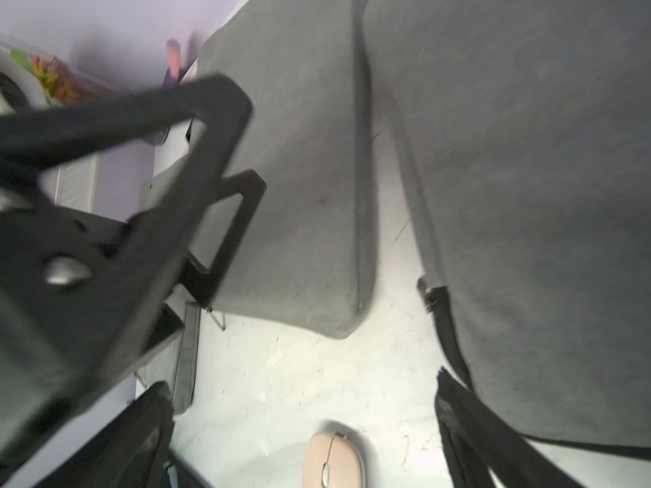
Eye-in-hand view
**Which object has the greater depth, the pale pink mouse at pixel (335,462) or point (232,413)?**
Point (232,413).

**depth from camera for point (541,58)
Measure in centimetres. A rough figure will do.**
15 centimetres.

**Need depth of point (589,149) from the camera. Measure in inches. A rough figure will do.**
6 inches.

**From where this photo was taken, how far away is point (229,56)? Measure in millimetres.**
375 millimetres.

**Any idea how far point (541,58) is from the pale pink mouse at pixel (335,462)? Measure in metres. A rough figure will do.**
0.29 metres.

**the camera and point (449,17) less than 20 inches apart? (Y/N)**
Y.

